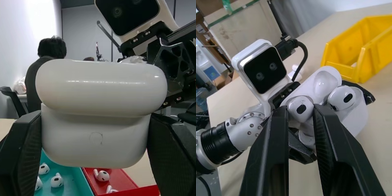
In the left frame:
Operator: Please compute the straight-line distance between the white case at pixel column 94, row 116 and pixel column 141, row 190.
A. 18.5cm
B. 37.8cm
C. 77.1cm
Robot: A
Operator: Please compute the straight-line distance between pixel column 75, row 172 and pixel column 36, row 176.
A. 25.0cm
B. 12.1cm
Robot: A
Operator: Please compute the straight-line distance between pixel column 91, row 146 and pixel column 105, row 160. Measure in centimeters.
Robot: 0.9cm.
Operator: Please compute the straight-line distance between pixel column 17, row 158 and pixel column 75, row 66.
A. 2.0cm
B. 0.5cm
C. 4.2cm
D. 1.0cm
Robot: C
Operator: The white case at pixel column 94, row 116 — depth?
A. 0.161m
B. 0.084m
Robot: B
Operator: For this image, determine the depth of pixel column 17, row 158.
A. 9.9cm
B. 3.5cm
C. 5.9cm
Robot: C
